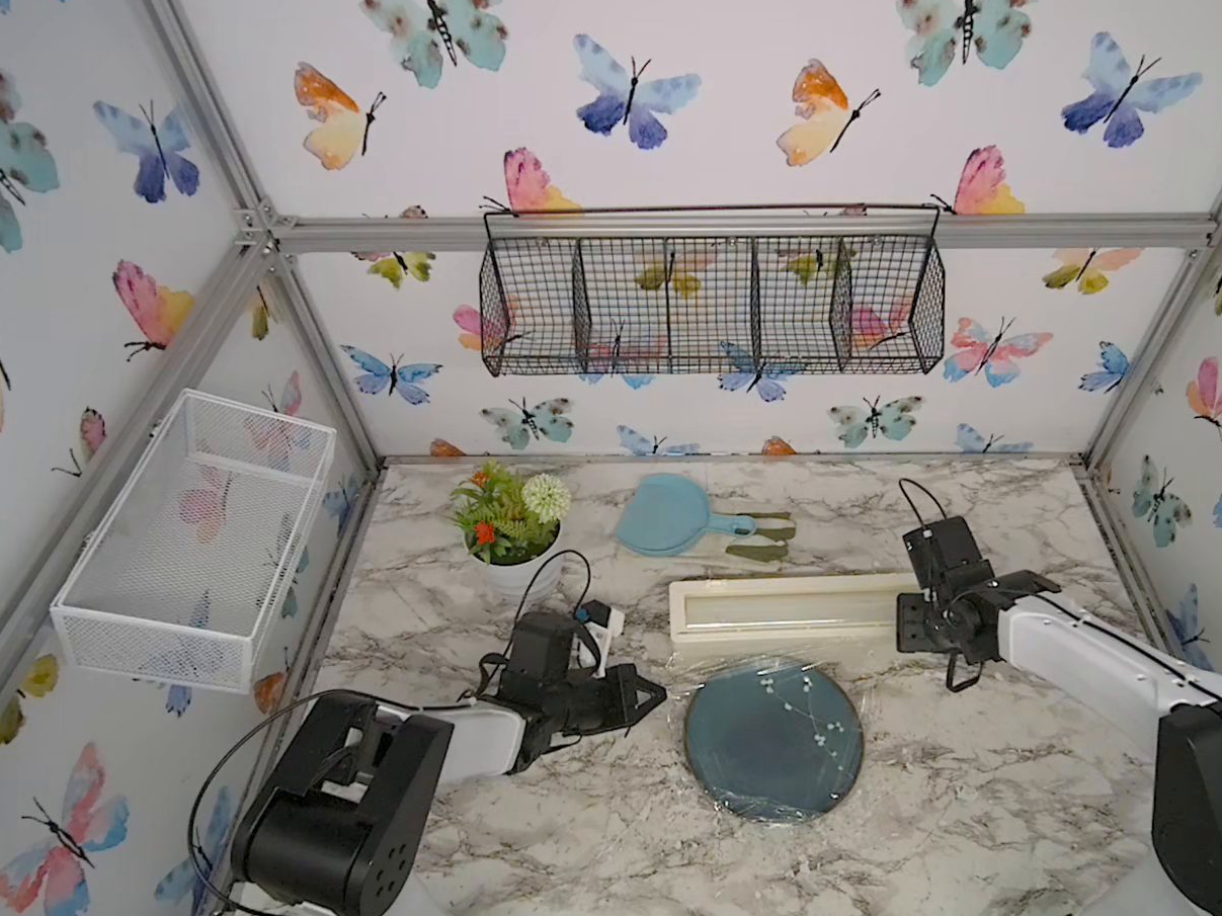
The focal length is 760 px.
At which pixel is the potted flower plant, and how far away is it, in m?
(512, 527), 0.904 m
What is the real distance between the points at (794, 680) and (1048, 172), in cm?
68.9
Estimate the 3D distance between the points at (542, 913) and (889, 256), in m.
0.866
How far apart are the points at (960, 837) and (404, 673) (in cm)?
70.7
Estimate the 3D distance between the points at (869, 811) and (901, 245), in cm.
68.2
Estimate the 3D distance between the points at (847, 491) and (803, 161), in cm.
48.9
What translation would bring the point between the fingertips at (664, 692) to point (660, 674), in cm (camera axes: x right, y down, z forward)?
-0.8, -1.0, 6.6
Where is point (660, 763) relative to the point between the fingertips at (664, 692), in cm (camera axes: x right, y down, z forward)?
-0.4, 8.3, -1.1
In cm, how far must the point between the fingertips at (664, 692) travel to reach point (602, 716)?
11.2
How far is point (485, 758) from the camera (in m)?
0.638
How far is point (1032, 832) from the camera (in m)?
0.863
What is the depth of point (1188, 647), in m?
1.057
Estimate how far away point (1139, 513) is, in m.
1.164
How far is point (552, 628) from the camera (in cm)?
77.0
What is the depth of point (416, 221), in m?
0.955
